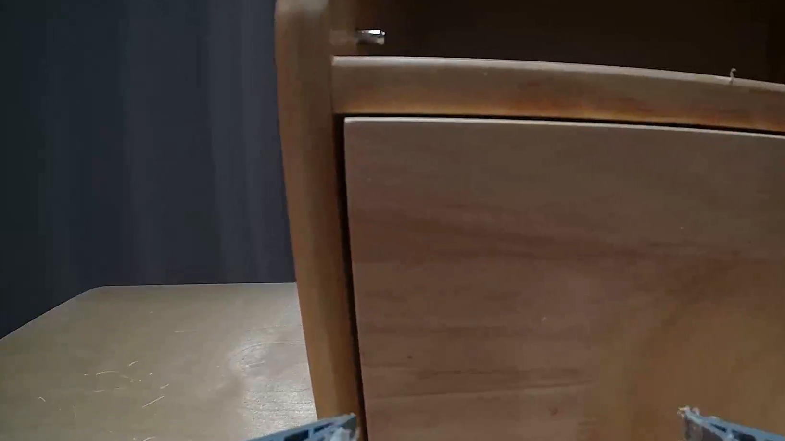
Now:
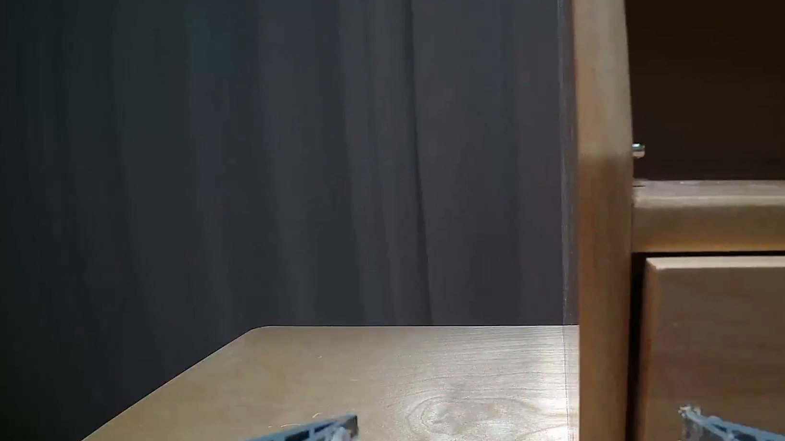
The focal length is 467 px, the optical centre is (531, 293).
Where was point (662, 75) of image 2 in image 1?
[507, 28]
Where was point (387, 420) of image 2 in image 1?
[204, 365]
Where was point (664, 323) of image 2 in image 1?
[360, 179]
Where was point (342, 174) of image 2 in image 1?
[204, 136]
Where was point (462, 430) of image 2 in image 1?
[280, 371]
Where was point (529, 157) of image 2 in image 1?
hidden
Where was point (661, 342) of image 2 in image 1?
[358, 200]
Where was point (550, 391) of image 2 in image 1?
hidden
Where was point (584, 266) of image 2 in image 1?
[285, 125]
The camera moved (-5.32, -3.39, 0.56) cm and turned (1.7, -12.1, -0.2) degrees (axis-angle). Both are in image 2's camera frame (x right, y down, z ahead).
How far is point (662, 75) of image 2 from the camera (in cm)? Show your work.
Same point in image 1: (507, 28)
Lens distortion: too large to triangulate
Depth ≈ 41.9 cm
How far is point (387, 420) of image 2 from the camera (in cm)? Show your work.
Same point in image 1: (204, 365)
Lens distortion: too large to triangulate
Depth ≈ 33.4 cm
